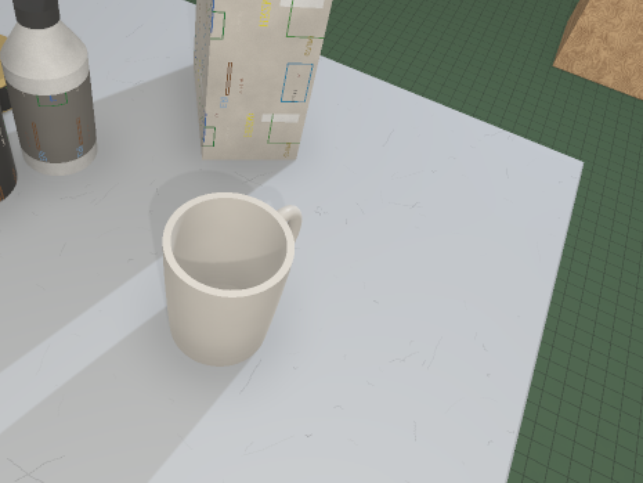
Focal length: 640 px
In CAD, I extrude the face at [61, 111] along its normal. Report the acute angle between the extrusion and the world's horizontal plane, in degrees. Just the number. 0
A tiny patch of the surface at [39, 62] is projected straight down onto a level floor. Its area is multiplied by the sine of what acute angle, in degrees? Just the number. 33
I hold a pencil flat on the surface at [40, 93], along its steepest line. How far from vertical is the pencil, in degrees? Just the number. 0
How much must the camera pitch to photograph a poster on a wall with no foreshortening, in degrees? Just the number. 50
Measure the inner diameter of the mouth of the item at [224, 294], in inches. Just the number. 2.8
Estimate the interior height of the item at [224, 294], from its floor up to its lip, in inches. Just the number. 3.6
